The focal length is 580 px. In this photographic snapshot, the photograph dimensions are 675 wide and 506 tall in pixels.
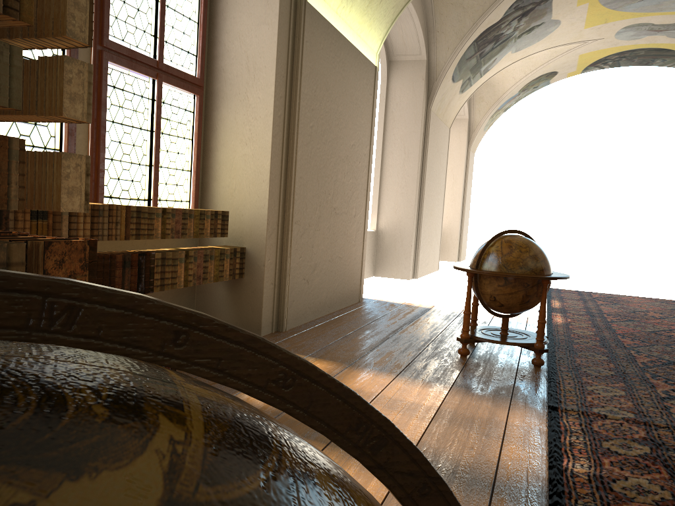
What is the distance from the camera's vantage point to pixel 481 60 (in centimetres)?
1538

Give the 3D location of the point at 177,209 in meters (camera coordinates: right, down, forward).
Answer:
(-1.50, -0.52, 5.50)

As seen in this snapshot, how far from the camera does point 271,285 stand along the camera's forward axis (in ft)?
22.9

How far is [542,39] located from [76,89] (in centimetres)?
1649

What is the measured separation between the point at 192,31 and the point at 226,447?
6.92 m

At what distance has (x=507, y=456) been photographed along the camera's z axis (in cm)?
378

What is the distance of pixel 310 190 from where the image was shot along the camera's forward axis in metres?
7.58

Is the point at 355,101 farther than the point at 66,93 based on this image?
Yes

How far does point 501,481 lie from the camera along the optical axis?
340 cm

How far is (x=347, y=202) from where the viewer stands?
904 cm

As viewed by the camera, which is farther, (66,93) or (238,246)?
(238,246)

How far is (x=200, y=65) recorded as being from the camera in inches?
261

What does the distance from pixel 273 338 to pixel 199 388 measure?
6.40 metres

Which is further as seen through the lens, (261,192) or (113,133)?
(261,192)

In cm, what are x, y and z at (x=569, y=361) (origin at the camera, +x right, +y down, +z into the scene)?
(258, 108, 650)

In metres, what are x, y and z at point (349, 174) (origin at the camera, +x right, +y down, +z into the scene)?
(0.19, -1.39, 9.01)

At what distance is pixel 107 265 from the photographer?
4673 mm

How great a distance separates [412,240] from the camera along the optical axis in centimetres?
1414

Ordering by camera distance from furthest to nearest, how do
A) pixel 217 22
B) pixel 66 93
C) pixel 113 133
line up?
1. pixel 217 22
2. pixel 113 133
3. pixel 66 93

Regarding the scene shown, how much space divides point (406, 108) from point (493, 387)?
32.5 ft

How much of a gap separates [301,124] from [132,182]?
2.26 m

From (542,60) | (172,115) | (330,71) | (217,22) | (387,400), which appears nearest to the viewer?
(387,400)

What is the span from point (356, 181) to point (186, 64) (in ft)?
11.8
